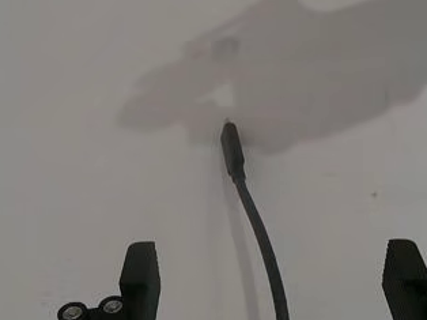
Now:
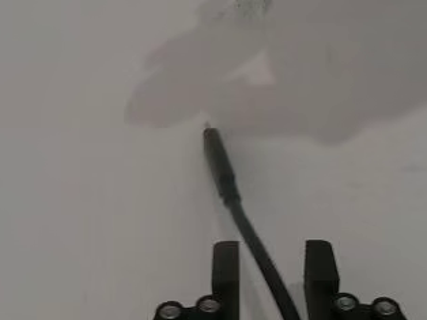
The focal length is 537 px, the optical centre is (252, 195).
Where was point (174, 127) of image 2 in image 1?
[155, 132]
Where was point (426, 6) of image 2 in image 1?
[350, 62]
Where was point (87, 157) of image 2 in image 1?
[83, 149]
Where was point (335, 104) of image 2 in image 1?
[278, 125]
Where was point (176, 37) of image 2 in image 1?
[163, 65]
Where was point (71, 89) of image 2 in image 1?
[75, 96]
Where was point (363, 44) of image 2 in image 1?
[303, 84]
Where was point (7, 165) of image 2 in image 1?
[15, 151]
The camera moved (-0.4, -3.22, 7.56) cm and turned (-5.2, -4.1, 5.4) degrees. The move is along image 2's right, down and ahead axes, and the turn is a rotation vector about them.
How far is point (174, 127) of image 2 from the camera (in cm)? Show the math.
Match in image 1: (155, 132)
Lens distortion: small
With the camera's turn undone = (155, 132) rotated by (5.2, 4.1, -5.4) degrees = (185, 91)
Disparity in y = 91 − 127 = -36 px
Pixels from centre = 91 − 195 = -104 px
Depth = (focal length × move down − pixels from centre × move ahead) / disparity = (537 × (-3.22) − (-104) × 7.56) / (-36) = (-1729.14 − (-786.24)) / (-36) = -942.9 / (-36) = 26.2 cm
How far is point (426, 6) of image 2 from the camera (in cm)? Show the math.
Match in image 1: (350, 62)
Lens distortion: small
With the camera's turn undone = (350, 62) rotated by (5.2, 4.1, -5.4) degrees = (378, -4)
Disparity in x = 378 − 426 = -48 px
Pixels from centre = 378 − 252 = 126 px
Depth = (focal length × move right − pixels from centre × move ahead) / disparity = (537 × (-0.4) − 126 × 7.56) / (-48) = (-214.8 − 952.56) / (-48) = -1167.36 / (-48) = 24.3 cm
